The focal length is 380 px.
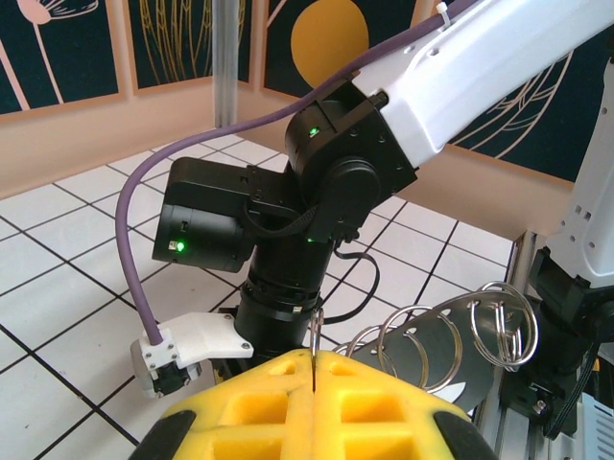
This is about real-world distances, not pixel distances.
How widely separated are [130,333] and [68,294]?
102 mm

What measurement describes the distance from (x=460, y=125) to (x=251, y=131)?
0.774m

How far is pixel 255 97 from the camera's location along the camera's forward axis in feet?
2.965

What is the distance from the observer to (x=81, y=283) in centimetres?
45.8

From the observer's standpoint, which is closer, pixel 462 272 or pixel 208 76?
pixel 462 272

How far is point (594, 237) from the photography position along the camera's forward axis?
32.8cm

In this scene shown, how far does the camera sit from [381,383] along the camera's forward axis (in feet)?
0.242

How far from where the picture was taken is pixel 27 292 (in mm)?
435

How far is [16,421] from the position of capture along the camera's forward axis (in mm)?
322

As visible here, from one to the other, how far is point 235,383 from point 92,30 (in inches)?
29.32

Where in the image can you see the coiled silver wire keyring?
[453, 330]

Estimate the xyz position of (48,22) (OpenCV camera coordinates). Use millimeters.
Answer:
(-389, -318, 570)

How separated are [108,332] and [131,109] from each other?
0.504m

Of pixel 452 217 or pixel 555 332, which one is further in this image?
pixel 452 217

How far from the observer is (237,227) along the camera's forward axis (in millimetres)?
243

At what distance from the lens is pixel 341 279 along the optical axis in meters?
0.526

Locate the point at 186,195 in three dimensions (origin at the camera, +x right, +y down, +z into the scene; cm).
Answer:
(-7.2, -2.2, 22.9)

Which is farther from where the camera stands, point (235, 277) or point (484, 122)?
point (484, 122)
